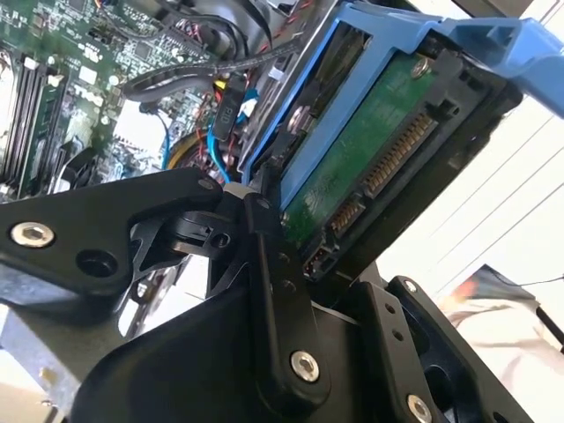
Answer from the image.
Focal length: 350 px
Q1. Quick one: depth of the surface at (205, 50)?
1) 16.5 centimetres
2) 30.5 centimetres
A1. 2

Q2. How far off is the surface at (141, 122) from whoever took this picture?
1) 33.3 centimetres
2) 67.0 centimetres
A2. 1

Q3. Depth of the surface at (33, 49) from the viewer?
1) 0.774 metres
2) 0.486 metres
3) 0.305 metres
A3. 3

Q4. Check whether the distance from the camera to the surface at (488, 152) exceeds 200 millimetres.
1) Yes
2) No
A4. 1

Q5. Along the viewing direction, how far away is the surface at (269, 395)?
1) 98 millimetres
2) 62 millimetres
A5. 2

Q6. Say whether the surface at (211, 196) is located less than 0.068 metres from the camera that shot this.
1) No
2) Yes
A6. 1

